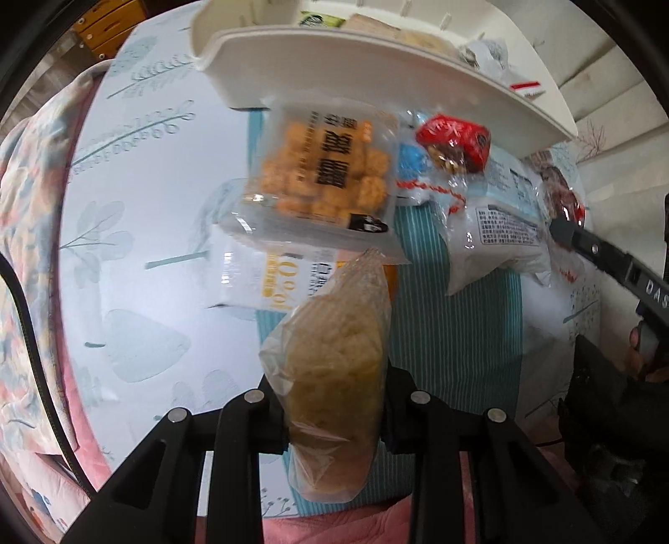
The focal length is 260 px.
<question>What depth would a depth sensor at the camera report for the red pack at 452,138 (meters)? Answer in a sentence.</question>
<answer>Looking through the camera, the red pack at 452,138 is about 0.118 m away.</answer>
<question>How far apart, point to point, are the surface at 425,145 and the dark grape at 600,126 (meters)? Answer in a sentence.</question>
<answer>I don't see the dark grape anywhere in the frame.</answer>
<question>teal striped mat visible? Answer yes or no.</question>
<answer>Yes</answer>
